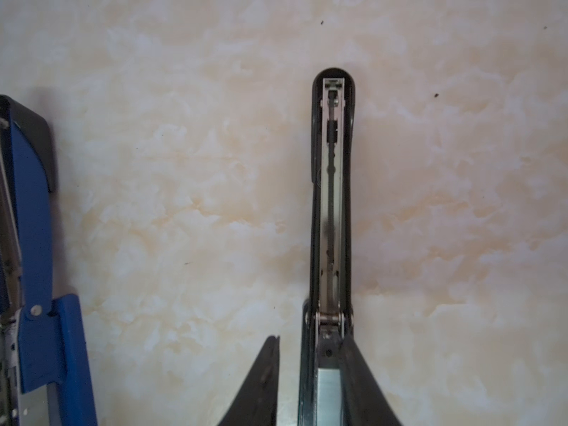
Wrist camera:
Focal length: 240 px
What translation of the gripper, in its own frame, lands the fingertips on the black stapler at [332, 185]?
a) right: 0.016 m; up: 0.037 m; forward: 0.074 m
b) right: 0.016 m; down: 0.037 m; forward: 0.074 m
a

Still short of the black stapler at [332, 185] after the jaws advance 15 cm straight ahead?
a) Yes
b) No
b

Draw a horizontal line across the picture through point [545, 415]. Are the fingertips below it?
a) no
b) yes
a

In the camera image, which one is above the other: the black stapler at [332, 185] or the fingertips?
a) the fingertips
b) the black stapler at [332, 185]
b

